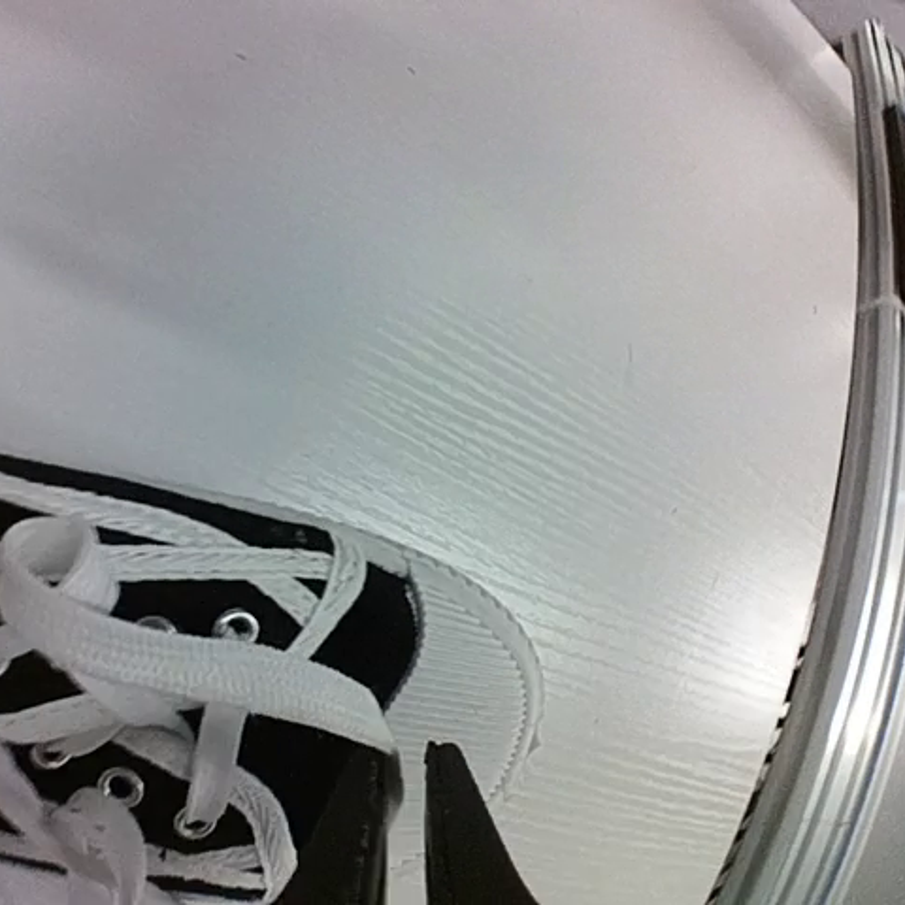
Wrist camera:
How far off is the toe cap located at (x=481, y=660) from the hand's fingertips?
4.5 cm
